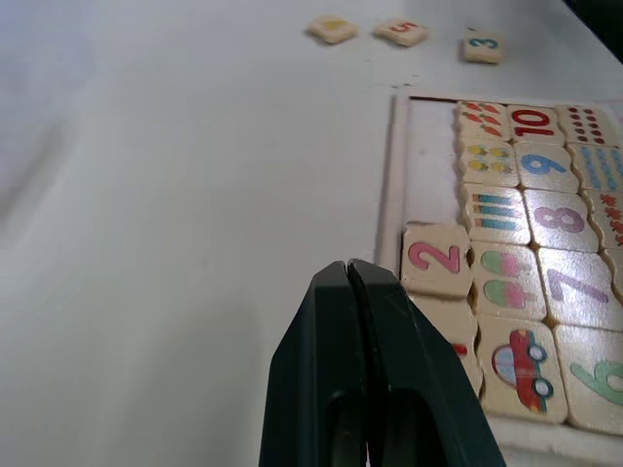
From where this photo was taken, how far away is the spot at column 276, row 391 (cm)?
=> 6.2 cm
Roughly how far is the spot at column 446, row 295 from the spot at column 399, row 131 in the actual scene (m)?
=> 0.110 m
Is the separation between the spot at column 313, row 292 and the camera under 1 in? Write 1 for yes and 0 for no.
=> 0
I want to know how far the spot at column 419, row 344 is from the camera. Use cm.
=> 6.6 cm
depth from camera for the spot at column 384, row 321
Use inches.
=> 2.7 in
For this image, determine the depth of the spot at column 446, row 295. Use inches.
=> 6.0 in
